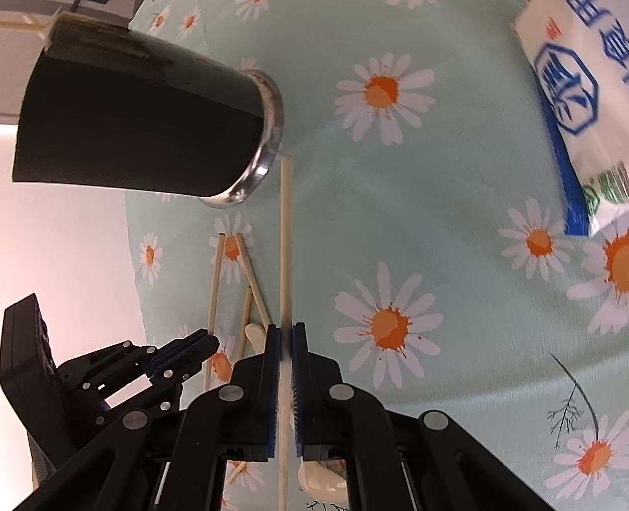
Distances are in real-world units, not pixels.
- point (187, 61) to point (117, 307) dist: 144.3 centimetres
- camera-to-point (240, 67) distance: 22.5 centimetres
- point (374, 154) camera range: 16.3 centimetres
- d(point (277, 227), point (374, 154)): 8.2 centimetres
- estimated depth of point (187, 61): 14.4 centimetres
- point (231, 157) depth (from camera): 19.1 centimetres
